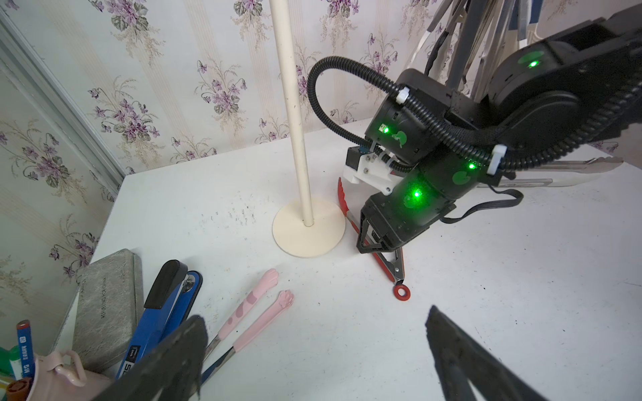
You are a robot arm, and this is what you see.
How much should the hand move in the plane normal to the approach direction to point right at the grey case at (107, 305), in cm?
29.3 centimetres left and 18.1 centimetres down
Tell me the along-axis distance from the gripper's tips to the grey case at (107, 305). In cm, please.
15.4 centimetres
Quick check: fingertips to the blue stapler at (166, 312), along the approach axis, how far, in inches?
5.6 inches
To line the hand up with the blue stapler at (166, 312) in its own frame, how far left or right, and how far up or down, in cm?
20.2 centimetres left and 17.8 centimetres down
